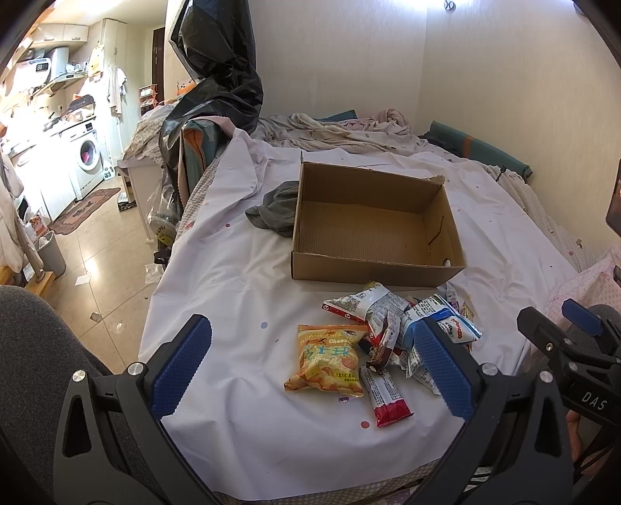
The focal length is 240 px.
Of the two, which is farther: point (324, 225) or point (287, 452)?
point (324, 225)

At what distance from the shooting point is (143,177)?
74.9 centimetres

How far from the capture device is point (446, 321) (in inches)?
9.66

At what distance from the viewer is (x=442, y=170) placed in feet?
2.733

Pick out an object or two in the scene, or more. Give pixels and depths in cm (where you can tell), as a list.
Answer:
- red-and-white bar (386, 392): 22.8 cm
- black plastic bag (217, 69): 84.6 cm
- blue-and-white bag (441, 320)
- yellow cheese-snack bag (326, 362): 23.2 cm
- tiled floor (105, 249)
- empty cardboard box (372, 268): 34.0 cm

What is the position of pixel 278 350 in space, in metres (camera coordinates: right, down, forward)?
(-0.044, 0.133, 0.291)

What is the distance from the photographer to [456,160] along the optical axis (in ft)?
3.280

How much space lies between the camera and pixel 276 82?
4.753ft

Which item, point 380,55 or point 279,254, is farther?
point 380,55

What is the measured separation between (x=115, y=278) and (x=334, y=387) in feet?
4.128

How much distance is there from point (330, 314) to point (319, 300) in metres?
0.030

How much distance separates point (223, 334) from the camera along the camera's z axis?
0.295 metres

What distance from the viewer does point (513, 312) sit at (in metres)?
0.329

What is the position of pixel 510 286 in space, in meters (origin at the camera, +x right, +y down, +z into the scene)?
(0.434, 0.083, 0.384)

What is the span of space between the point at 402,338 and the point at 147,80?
427.0cm

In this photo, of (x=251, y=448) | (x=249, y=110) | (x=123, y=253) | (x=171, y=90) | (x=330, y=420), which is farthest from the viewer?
(x=171, y=90)

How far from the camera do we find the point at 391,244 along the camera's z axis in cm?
45.2

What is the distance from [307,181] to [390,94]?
1.743m
